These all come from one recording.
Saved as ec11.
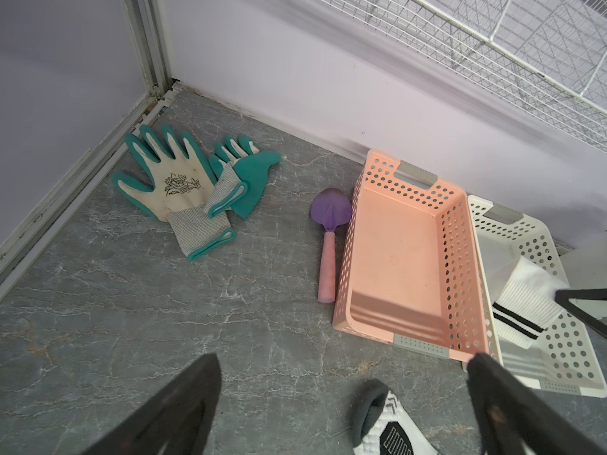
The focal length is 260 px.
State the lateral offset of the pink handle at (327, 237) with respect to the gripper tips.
Left by 1.8 centimeters

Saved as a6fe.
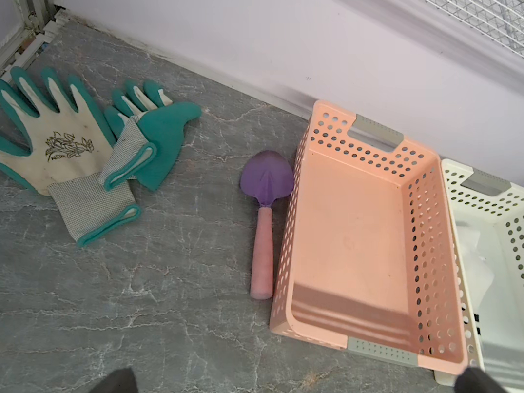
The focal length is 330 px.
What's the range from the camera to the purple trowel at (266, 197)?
Roughly 42.0 centimeters

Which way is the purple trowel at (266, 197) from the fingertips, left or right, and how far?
Left by 2.9 centimeters

